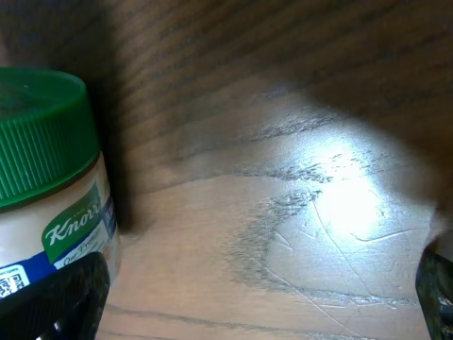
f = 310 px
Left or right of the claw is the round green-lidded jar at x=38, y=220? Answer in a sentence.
To bring the tool in line with the round green-lidded jar at x=38, y=220, nudge it left.
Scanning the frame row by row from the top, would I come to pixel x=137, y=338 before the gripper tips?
No.
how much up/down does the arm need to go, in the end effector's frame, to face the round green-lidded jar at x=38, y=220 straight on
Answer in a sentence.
In the gripper's frame, the round green-lidded jar at x=38, y=220 sits relative to its pointing line, up or down, at 2 cm up.
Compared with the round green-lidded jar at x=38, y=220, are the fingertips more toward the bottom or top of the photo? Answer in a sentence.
The fingertips are closer to the bottom edge than the round green-lidded jar at x=38, y=220.
